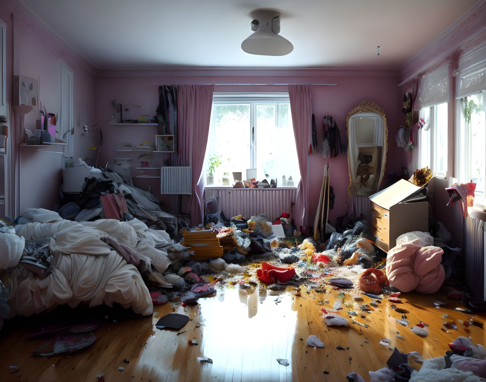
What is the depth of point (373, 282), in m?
3.441
